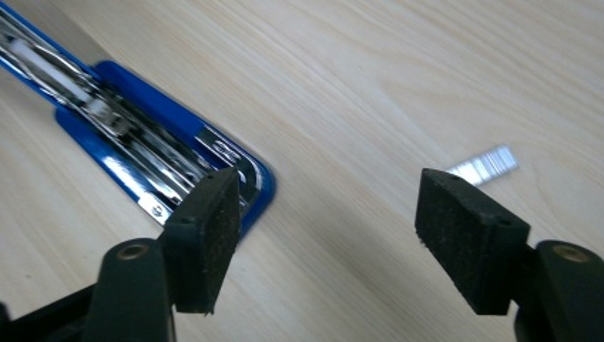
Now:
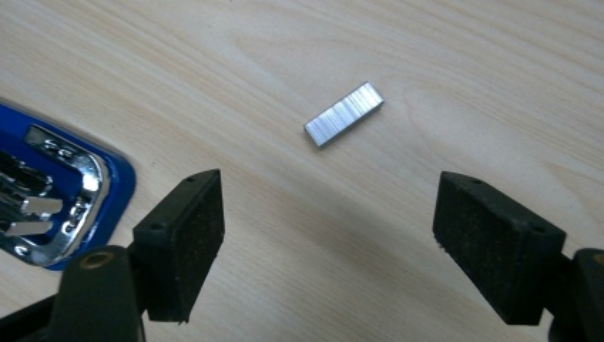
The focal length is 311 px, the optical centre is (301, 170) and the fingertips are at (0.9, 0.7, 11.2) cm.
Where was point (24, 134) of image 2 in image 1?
[198, 132]
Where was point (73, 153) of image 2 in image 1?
[232, 154]
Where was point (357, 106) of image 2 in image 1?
[492, 163]
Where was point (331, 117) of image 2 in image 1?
[465, 169]
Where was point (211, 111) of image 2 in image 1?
[353, 142]
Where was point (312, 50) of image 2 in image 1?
[452, 106]
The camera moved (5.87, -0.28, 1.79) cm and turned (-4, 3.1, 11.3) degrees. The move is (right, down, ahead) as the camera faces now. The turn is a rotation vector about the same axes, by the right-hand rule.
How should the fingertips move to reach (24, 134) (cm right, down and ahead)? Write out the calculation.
Match in image 1: (198, 132)
Lens distortion: small
With the camera's turn undone = (198, 132) rotated by (4, -3.1, -11.3) degrees = (170, 132)
Disparity in x = 170 - 24 = 146 px
Pixels from centre = 170 - 301 = -131 px
Depth = (focal length · move right - pixels from centre · move ahead) / disparity = (311 · 5.87 - (-131) · 1.79) / 146 = (1825.57 - (-234.49)) / 146 = 2060.06 / 146 = 14.1 cm
Right of the camera ≈ -12.7 cm
Down from the camera ≈ -1.7 cm
Offset = (right, down, depth) - fingertips = (-12.7, -1.7, 14.1) - (0.9, 0.7, 11.2) = (-13.6, -2.4, 2.9) cm
Is that point where the fingertips would close? no
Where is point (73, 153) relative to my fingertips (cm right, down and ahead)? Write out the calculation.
Match in image 1: (232, 154)
Lens distortion: small
With the camera's turn undone = (232, 154) rotated by (4, -3.1, -11.3) degrees = (210, 148)
Disparity in x = 210 - 73 = 137 px
Pixels from centre = 210 - 301 = -91 px
Depth = (focal length · move right - pixels from centre · move ahead) / disparity = (311 · 5.87 - (-91) · 1.79) / 137 = (1825.57 - (-162.89)) / 137 = 1988.46 / 137 = 14.5 cm
Right of the camera ≈ -10.8 cm
Down from the camera ≈ -0.8 cm
Offset = (right, down, depth) - fingertips = (-10.8, -0.8, 14.5) - (0.9, 0.7, 11.2) = (-11.7, -1.5, 3.3) cm
Is that point where the fingertips would close? no
